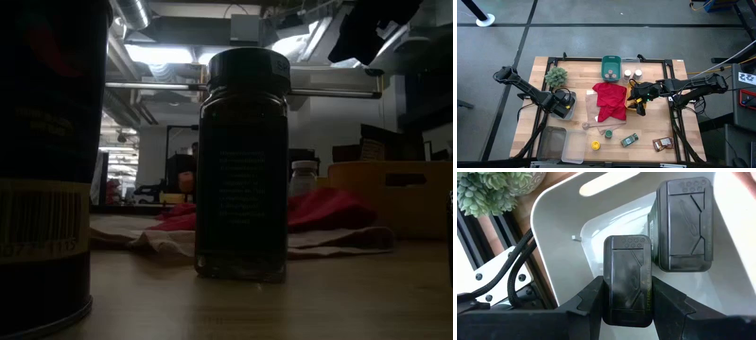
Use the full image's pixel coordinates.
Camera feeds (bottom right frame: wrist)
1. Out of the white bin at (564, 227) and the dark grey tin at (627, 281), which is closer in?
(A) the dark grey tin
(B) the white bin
A
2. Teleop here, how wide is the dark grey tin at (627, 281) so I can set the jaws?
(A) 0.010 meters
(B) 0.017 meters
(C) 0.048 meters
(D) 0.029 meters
D
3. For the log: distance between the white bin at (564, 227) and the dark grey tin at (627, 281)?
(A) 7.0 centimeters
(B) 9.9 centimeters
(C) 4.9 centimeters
B
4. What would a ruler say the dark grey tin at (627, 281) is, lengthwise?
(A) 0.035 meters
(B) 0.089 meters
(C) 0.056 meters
C
